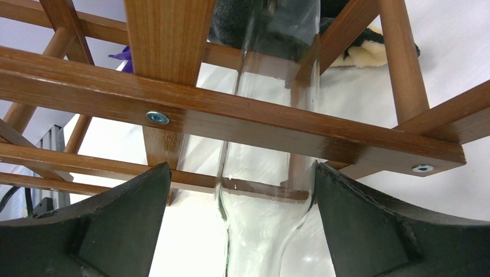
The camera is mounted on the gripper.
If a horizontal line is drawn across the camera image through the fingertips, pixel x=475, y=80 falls above it.
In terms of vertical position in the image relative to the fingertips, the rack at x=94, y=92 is further up.
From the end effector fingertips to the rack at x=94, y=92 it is 9.1 cm.
